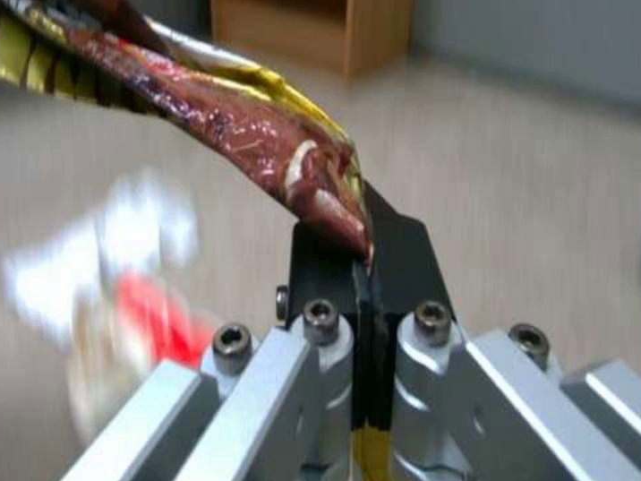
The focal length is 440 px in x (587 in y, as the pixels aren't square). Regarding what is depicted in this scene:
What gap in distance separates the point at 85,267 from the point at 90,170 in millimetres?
169

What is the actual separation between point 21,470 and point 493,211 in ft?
1.52

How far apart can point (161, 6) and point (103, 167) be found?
59.0 centimetres

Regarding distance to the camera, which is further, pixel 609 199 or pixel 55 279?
pixel 609 199

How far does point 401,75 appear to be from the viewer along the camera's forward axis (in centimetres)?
85.5

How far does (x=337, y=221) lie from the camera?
112mm

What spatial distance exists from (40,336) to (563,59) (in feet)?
3.27

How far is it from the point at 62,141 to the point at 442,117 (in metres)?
0.56

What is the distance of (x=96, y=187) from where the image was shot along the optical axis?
1.624 feet

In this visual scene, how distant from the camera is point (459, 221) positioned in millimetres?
480

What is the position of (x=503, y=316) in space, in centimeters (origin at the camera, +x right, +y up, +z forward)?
(15.8, -4.9, 37.7)

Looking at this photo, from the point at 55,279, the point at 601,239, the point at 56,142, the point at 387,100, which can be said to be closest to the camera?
the point at 55,279

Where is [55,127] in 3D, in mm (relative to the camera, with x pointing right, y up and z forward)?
(-371, 119, 603)

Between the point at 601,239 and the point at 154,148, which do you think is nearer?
the point at 601,239

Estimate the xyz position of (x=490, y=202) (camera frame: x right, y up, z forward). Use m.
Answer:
(0.200, 0.033, 0.513)

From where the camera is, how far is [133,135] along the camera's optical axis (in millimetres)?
600

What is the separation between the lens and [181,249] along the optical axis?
0.42m

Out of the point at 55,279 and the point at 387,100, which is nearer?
the point at 55,279

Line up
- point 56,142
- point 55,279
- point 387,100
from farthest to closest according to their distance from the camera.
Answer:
1. point 387,100
2. point 56,142
3. point 55,279

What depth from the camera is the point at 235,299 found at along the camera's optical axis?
0.38m

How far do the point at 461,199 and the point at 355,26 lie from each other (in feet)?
1.52

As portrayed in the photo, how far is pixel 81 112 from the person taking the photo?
64.5cm

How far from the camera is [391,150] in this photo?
60.0cm
